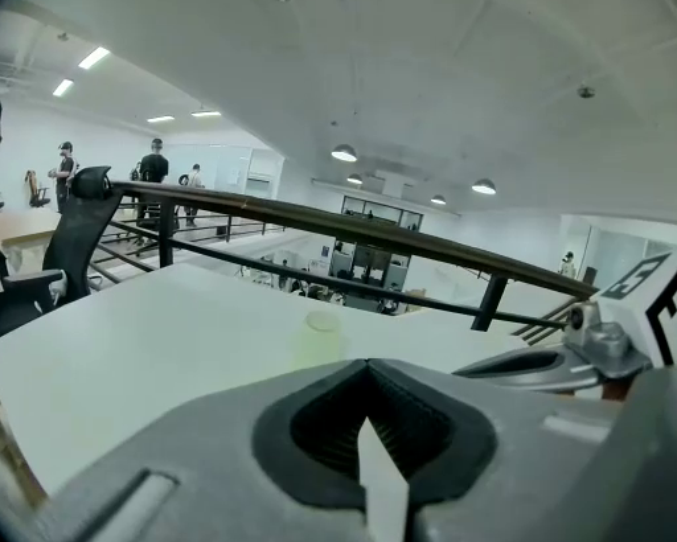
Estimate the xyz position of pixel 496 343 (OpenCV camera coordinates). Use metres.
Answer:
(0.493, 0.237, 0.498)

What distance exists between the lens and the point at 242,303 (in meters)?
0.483

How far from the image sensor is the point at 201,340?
12.99 inches

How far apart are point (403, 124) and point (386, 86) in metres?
1.164

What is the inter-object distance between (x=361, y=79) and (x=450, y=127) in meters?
2.140

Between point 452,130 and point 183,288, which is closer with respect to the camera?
point 183,288

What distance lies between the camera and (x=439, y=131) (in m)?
3.537

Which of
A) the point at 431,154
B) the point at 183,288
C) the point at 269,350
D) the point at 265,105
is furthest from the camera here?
the point at 431,154

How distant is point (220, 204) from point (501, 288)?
1104 millimetres

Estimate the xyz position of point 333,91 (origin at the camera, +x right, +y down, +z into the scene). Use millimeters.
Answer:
(-197, -3418, 3049)

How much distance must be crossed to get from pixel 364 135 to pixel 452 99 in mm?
2346

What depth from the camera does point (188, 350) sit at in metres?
0.296

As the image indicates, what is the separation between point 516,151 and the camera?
301.9 cm

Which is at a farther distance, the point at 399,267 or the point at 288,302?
the point at 399,267

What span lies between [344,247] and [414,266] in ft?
9.746

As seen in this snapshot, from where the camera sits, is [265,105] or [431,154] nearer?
[265,105]

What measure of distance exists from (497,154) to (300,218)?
17.892ft

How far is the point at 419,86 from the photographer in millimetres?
2503

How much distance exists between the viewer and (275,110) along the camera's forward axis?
303.4cm

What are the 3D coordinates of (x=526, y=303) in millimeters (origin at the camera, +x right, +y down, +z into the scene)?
(2746, 511, 2165)

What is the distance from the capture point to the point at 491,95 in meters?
2.084

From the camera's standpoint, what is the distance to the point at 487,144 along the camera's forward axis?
10.859 feet

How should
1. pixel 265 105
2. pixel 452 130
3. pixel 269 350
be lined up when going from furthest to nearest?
1. pixel 452 130
2. pixel 265 105
3. pixel 269 350
